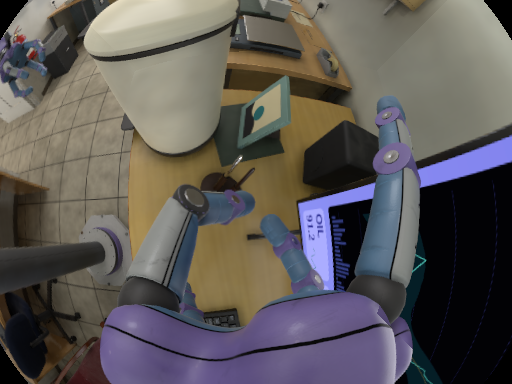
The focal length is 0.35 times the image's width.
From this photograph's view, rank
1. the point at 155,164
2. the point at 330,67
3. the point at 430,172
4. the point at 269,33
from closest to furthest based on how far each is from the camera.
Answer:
the point at 430,172 → the point at 155,164 → the point at 269,33 → the point at 330,67

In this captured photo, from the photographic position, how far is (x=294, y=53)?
1.834ft

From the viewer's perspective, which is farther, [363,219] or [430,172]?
[363,219]

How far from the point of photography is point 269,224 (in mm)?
161

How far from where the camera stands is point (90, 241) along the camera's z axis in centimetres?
79.2

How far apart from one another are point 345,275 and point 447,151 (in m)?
0.257

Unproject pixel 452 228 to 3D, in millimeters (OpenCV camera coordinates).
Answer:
(201, 37, 100)

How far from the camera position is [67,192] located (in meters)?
0.881

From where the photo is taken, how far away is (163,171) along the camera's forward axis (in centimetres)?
44.2

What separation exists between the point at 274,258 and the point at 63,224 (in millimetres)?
1651

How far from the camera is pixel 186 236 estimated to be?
0.072 meters

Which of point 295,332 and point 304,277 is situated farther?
point 304,277

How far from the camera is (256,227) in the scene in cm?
48.1

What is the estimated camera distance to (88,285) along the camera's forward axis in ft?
2.666

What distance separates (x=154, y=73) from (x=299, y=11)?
129.6 centimetres

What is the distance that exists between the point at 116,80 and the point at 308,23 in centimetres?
115.6

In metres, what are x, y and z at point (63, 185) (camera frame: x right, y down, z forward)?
(-1.610, -0.054, 0.874)

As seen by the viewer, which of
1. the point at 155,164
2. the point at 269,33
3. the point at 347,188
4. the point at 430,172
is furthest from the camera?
the point at 269,33

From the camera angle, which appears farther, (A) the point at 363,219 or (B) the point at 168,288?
(A) the point at 363,219

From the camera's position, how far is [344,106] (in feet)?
2.417

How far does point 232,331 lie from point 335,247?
31.1 centimetres

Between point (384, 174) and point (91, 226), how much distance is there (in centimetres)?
150.2

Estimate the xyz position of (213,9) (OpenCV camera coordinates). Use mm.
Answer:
(-52, -223, 133)
